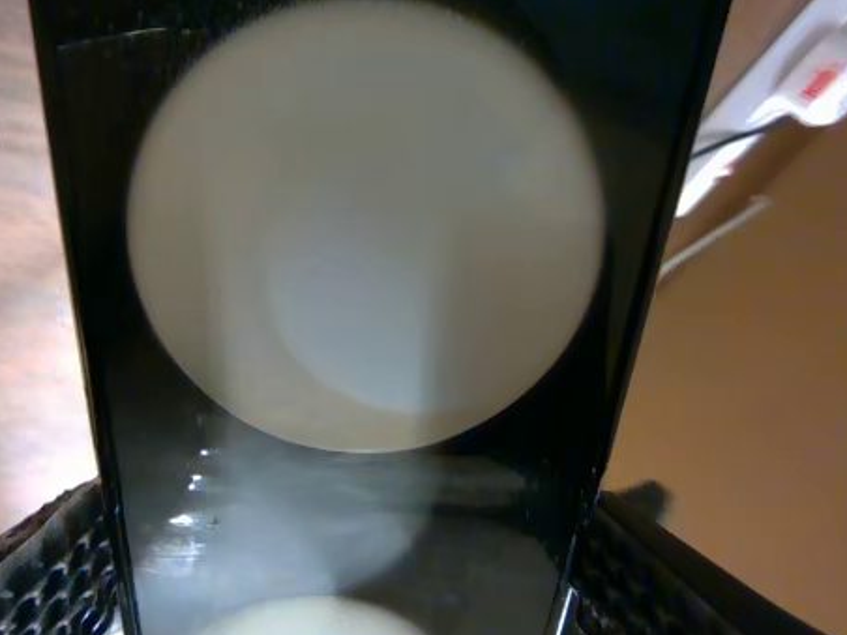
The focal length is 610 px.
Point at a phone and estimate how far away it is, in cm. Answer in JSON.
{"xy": [338, 133], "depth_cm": 6.5}
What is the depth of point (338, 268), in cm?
7.2
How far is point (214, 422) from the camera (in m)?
0.082
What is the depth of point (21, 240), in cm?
17.0
